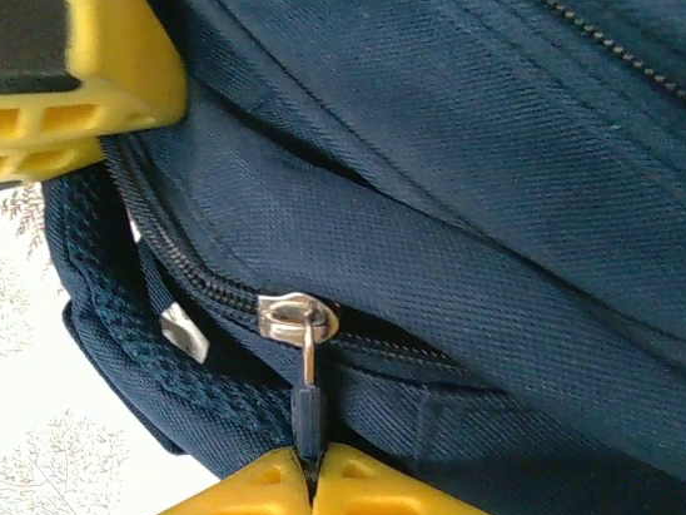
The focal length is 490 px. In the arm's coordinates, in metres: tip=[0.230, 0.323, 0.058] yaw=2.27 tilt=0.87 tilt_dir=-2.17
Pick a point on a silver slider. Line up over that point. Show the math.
Silver slider: pixel (298, 320)
Going straight down, the gripper lands at: (359, 478)
Error right in the picture ~ 0.003 m
Error up in the picture ~ 0.026 m
Picture right, in the arm's axes = (cos(yaw), sin(yaw)) = (cos(2.27), sin(2.27)) = (-0.644, 0.765)
Picture up, in the arm's axes = (-sin(yaw), cos(yaw)) = (-0.765, -0.644)
Move = error right * picture right + error up * picture up = 0.003 * (-0.644, 0.765) + 0.026 * (-0.765, -0.644) = (-0.022, -0.014) m
New position = tip + move = (0.230, 0.323) + (-0.022, -0.014) = (0.208, 0.309) m
Distance to move = sqrt((-0.022)**2 + (-0.014)**2) = 0.026 m
Lined up already (within 0.02 m)? 0.026 >= 0.02, so no
